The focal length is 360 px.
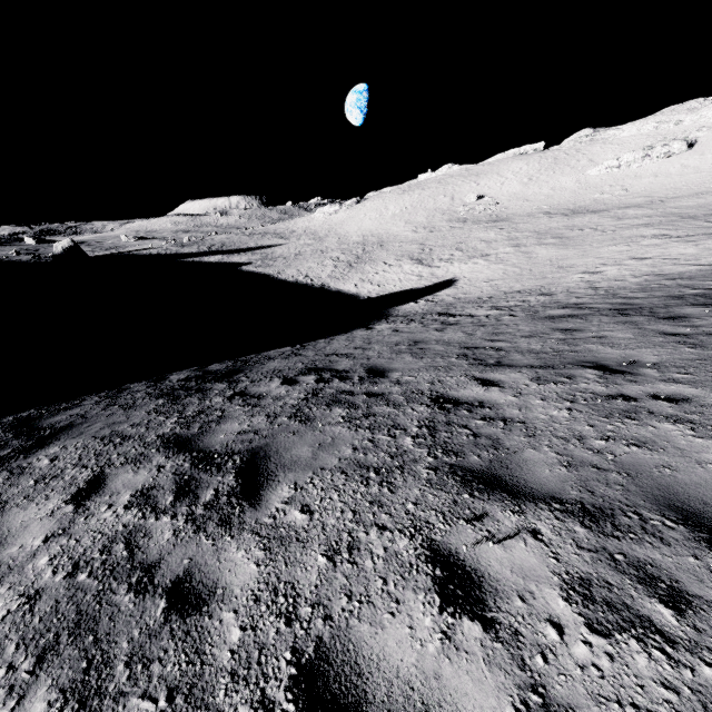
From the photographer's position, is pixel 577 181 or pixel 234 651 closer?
pixel 234 651

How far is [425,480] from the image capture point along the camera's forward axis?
3.54m

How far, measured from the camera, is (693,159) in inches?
1925

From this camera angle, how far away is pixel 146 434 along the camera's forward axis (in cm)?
554

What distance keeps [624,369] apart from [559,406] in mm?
1902

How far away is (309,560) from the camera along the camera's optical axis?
281 cm

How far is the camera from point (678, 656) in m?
1.89

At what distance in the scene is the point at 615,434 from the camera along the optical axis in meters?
4.00

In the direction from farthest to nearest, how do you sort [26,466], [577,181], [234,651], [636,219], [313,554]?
[577,181]
[636,219]
[26,466]
[313,554]
[234,651]

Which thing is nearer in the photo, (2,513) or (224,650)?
(224,650)

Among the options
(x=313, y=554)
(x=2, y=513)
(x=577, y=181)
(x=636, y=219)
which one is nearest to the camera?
(x=313, y=554)

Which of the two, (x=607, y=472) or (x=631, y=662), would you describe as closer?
(x=631, y=662)

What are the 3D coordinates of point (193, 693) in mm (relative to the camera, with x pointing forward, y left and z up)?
(2055, 941, -1949)

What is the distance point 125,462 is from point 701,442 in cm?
664

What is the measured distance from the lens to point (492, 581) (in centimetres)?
243

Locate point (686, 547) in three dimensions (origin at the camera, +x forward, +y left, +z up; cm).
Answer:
(245, -228, -132)

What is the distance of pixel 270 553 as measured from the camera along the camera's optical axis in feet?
9.61

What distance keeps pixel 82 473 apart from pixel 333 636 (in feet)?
13.2

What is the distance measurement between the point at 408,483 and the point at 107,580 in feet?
8.71

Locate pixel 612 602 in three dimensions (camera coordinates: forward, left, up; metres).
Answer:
(2.19, -1.58, -1.52)

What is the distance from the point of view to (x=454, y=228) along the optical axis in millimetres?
52812

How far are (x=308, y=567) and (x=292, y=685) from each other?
760mm

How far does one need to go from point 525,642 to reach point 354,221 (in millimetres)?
78044
